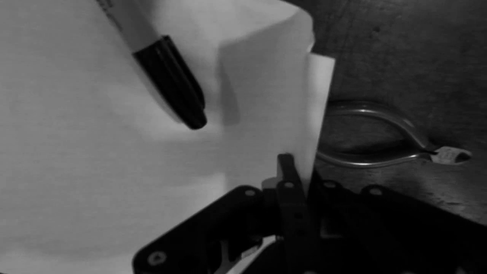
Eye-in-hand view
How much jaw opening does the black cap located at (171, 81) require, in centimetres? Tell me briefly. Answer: Something like 2.0 centimeters.
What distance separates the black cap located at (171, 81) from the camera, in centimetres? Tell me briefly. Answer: It's about 13.2 centimeters away.
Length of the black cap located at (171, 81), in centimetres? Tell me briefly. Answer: Around 5.0 centimeters, longest side.
